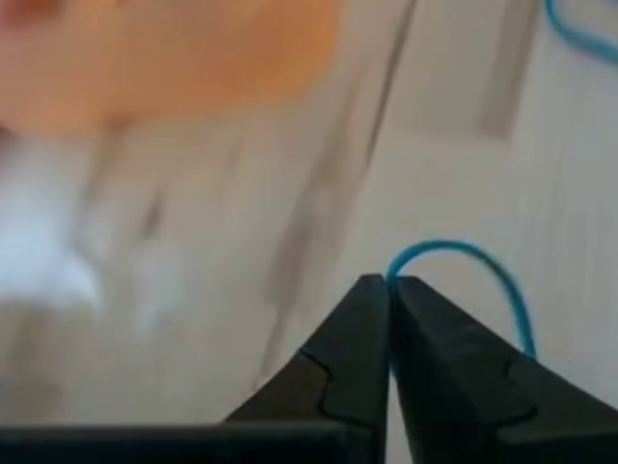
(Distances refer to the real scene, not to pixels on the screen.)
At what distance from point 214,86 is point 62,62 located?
0.053 meters

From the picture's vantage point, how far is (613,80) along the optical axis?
16.3 cm

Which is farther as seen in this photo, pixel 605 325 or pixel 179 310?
pixel 179 310

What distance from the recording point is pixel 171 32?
0.183 m

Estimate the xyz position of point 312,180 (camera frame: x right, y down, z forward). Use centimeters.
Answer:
(0.1, -1.7, 20.1)

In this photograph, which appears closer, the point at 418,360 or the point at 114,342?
the point at 418,360

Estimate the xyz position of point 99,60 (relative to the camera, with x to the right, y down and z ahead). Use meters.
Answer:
(-0.072, -0.059, 0.206)

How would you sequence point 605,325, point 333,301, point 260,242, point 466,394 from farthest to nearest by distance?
point 260,242
point 333,301
point 605,325
point 466,394

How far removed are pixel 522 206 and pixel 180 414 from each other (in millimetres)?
122

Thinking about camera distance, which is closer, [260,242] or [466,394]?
[466,394]

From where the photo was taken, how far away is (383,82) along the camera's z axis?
20.1cm

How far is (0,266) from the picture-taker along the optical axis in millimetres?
263

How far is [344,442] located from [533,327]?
0.427 ft

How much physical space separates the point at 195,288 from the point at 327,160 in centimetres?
6.3

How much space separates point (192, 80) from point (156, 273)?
71mm

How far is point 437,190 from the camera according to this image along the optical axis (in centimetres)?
17.8

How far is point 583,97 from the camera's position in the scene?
0.166 meters

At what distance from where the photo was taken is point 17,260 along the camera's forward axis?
0.259 metres

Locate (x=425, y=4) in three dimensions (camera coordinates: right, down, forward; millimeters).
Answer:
(41, -79, 204)

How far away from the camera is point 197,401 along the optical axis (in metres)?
0.193

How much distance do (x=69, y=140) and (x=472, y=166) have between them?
18.5 cm

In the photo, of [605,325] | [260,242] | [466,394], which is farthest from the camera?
[260,242]

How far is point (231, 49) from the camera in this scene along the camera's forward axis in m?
0.192
